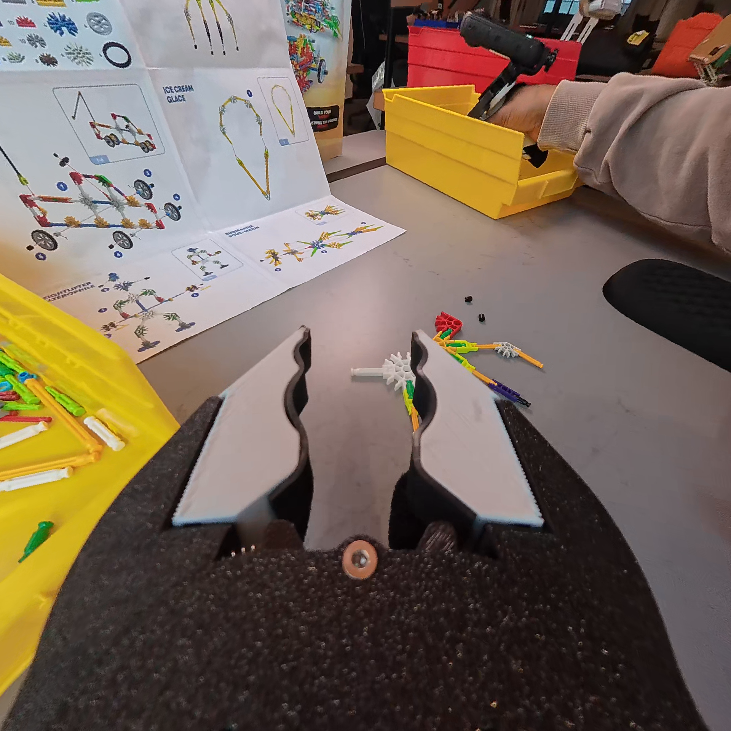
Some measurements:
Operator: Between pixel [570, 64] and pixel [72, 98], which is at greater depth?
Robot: pixel [570, 64]
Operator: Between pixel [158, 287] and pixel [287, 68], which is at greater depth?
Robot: pixel [287, 68]
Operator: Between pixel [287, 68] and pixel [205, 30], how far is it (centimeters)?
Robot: 11 cm
